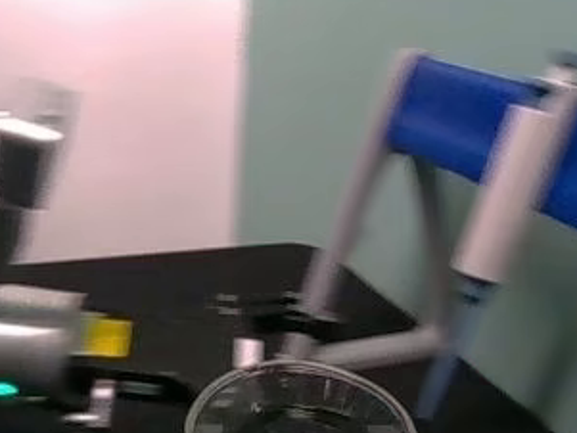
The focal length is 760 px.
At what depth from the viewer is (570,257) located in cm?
57.6

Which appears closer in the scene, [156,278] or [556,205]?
[556,205]

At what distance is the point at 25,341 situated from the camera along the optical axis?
1.249 ft

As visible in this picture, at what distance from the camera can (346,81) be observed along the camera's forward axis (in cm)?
86.4

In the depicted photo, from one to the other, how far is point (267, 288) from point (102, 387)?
0.409 m

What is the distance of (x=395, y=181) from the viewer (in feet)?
2.583

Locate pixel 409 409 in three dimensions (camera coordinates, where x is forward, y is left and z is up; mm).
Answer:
(610, -97, -155)

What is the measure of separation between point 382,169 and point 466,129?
10.1 centimetres

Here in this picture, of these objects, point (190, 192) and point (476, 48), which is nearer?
point (476, 48)

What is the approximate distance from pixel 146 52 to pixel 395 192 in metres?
0.476

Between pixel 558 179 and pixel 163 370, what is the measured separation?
24.6 centimetres

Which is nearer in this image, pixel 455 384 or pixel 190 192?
pixel 455 384

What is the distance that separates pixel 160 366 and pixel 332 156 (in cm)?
54.5

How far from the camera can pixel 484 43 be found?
64.7 centimetres

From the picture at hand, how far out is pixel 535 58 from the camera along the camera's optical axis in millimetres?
594

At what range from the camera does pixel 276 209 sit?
1.062 metres

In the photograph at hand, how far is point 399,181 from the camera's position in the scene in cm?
78.4

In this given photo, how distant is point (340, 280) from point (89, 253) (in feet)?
1.583

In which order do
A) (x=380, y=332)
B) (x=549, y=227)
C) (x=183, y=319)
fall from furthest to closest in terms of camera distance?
(x=380, y=332) → (x=549, y=227) → (x=183, y=319)

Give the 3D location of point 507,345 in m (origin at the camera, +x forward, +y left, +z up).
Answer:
(0.646, -0.185, -0.110)

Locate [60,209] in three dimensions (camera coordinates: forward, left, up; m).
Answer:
(1.115, 0.341, 0.010)

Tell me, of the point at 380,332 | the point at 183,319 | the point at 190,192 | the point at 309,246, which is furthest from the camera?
the point at 190,192

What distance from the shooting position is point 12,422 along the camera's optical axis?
538 millimetres
